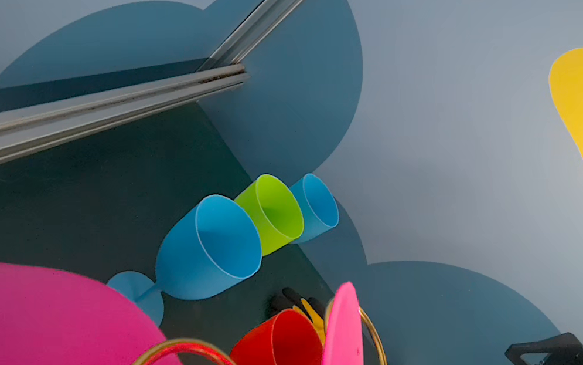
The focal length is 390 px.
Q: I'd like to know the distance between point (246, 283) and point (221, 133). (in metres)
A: 0.326
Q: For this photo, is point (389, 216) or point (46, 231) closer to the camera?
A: point (46, 231)
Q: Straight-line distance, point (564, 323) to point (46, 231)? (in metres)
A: 0.858
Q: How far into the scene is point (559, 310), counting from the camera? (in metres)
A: 0.715
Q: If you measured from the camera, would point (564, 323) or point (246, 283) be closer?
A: point (246, 283)
